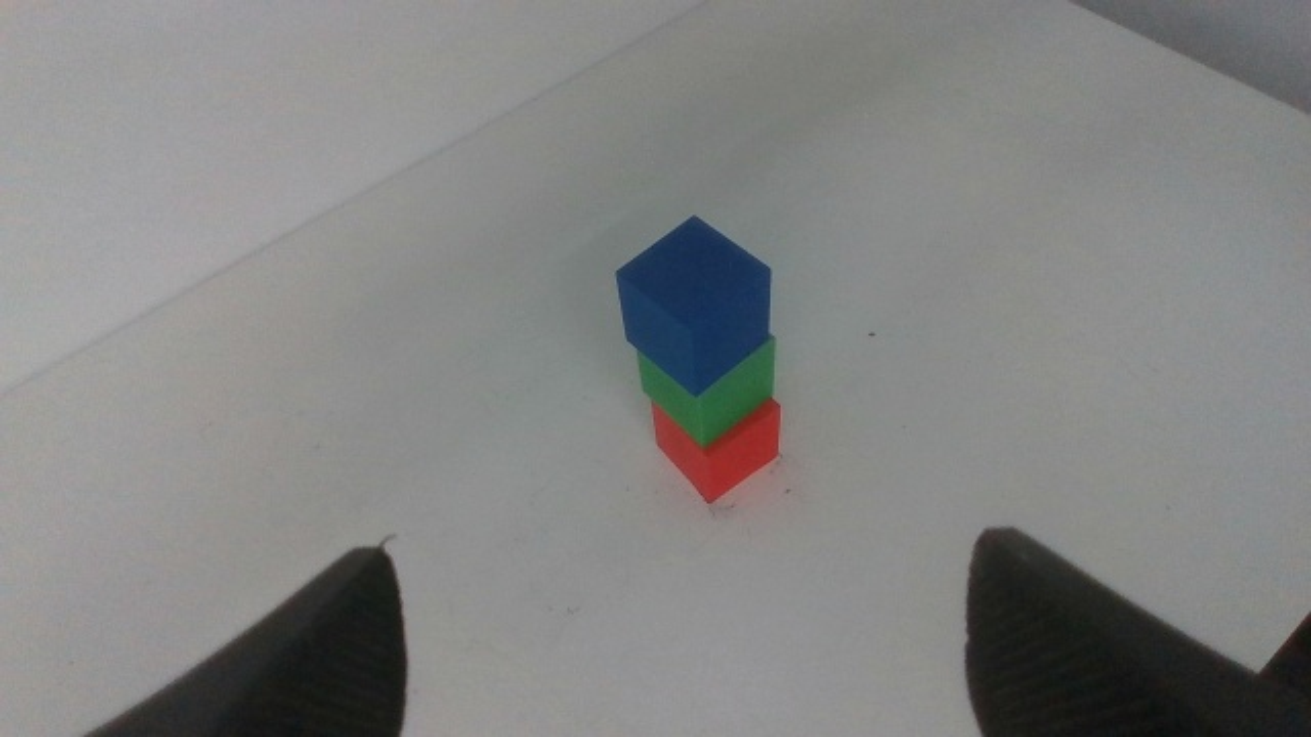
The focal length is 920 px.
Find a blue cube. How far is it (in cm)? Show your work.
Location: (693, 283)
Endpoints: (652, 245), (742, 359)
Apparent span = √((742 − 652)² + (359 − 245)²) = 145 px
True span ≈ 6.8 cm
Distance = focal length × true span / apparent span = 920 × 6.8 / 145 = 43.1 cm
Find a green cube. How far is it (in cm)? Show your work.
Location: (707, 412)
Endpoints: (656, 402), (771, 387)
Apparent span = √((771 − 656)² + (402 − 387)²) = 116 px
True span ≈ 6.0 cm
Distance = focal length × true span / apparent span = 920 × 6.0 / 116 = 47.6 cm
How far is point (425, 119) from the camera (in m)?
0.681
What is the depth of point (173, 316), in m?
0.631
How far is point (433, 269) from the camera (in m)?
0.631
